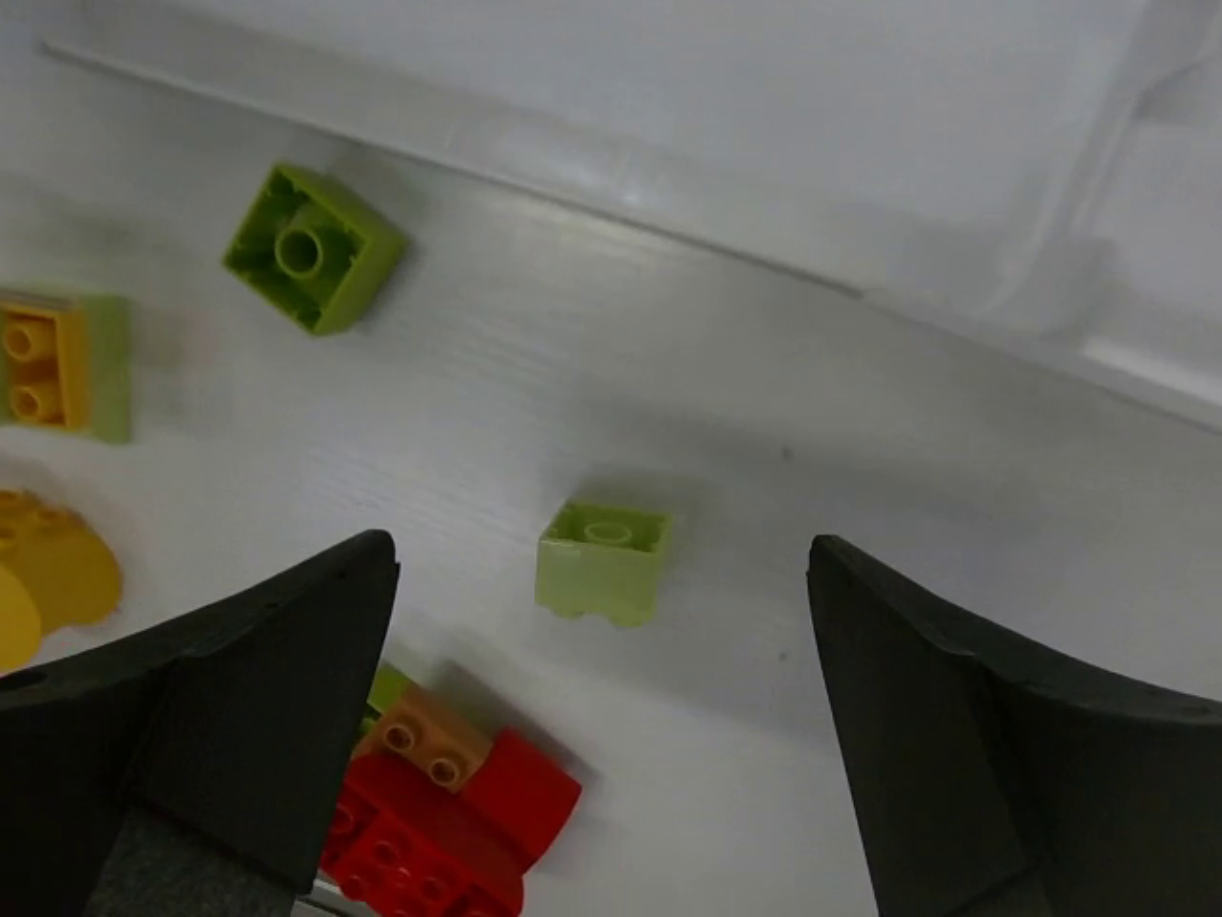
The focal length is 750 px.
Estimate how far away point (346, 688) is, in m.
0.12
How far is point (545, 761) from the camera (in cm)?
23.2
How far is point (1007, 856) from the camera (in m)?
0.07
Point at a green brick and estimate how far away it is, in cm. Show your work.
Pixel: (316, 249)
Endpoints: (272, 302), (352, 195)
Apparent span = √((352 - 272)² + (302 - 195)²) = 134 px
True span ≈ 3.5 cm
Distance from the camera = focal length × true span / apparent span = 750 × 3.5 / 134 = 19.6 cm
